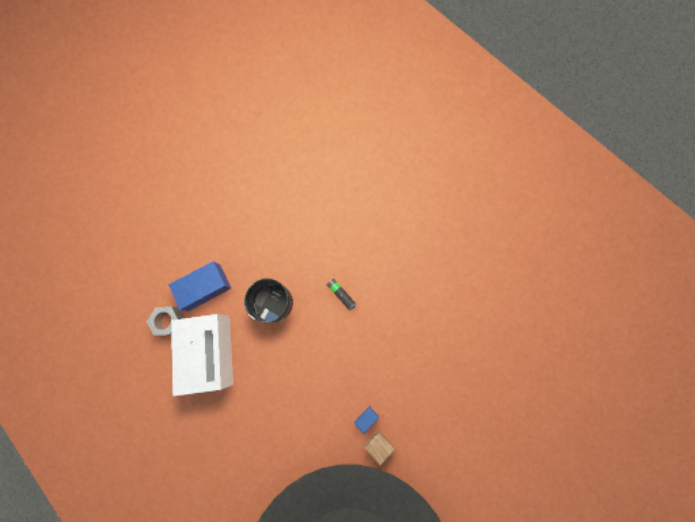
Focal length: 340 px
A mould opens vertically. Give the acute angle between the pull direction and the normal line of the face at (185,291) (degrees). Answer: 0 degrees
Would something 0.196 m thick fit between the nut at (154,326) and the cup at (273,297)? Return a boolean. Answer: False
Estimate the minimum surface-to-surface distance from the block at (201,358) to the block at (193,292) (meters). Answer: 0.015 m
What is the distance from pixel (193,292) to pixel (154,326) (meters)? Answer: 0.071 m
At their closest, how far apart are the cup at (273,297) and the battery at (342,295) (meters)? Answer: 0.053 m
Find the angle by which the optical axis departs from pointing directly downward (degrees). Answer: 12 degrees
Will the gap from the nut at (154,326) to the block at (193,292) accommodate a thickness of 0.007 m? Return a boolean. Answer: True
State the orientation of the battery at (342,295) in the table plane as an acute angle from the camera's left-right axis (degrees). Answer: 48 degrees
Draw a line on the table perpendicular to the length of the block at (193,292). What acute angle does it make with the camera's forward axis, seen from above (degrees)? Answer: 29 degrees
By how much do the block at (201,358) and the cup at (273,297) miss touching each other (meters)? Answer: 0.038 m
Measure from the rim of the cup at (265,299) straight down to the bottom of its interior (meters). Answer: 0.043 m
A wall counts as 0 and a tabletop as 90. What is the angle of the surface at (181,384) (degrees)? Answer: 90 degrees
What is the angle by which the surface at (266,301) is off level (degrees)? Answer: 0 degrees
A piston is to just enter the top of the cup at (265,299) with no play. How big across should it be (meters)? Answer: 0.056 m
